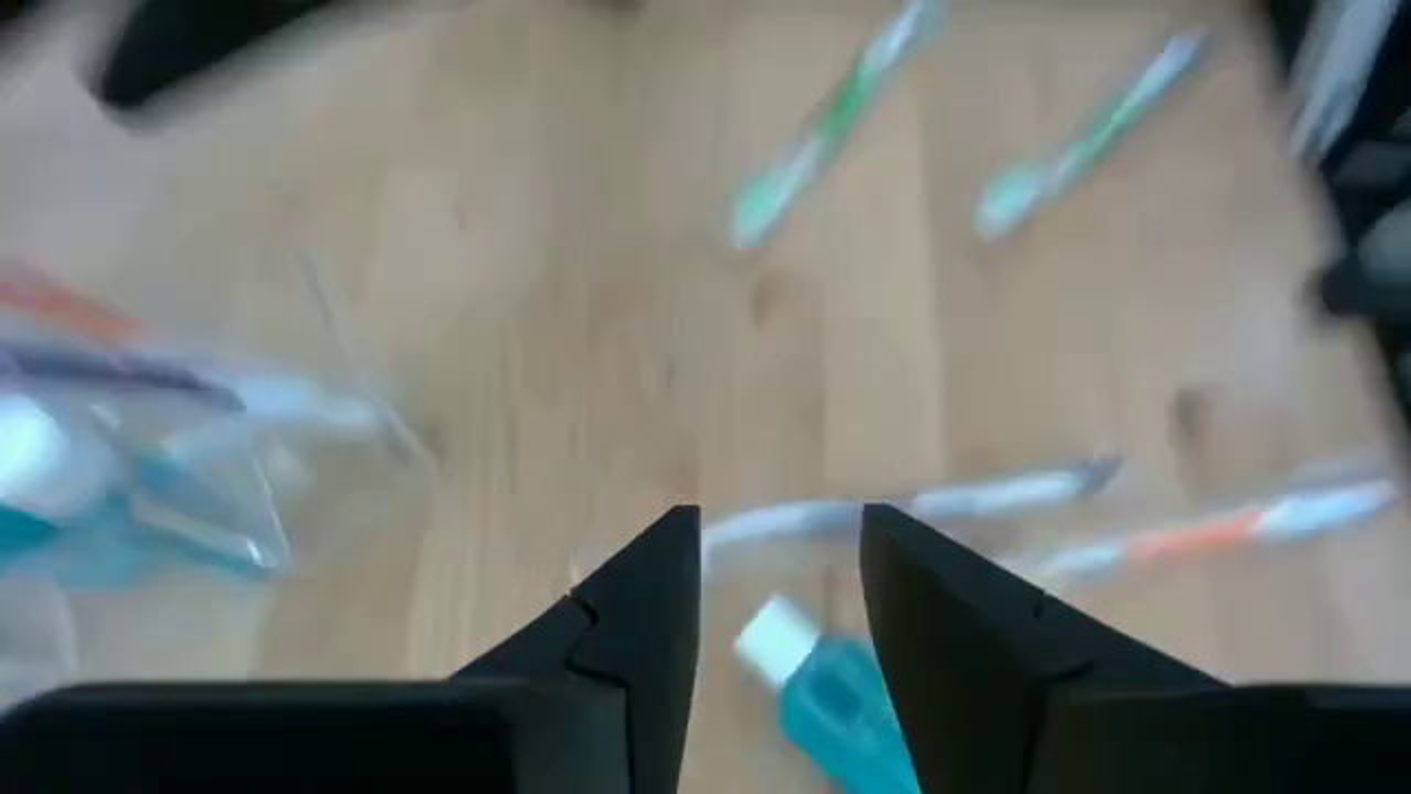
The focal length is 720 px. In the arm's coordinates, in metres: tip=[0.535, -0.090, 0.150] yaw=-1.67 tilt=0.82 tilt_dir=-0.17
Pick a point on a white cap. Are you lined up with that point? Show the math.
White cap: at (777, 640)
Going straight down, the gripper lands at: (709, 658)
Gap right in the picture ≈ 0.020 m
Gap up in the picture ≈ 0.003 m
Picture right, in the arm's axes = (cos(yaw), sin(yaw)) = (cos(-1.67), sin(-1.67)) = (-0.099, -0.995)
Picture up, in the arm's axes = (-sin(yaw), cos(yaw)) = (0.995, -0.099)
Move = gap right * picture right + gap up * picture up = 0.020 * (-0.099, -0.995) + 0.003 * (0.995, -0.099) = (0.001, -0.020) m
New position = tip + move = (0.535, -0.090) + (0.001, -0.020) = (0.536, -0.110) m
Distance to move = sqrt(0.001^2 + (-0.020)^2) = 0.02002 m
Lined up (within 0.02 m)? 0.02002 >= 0.02, so no
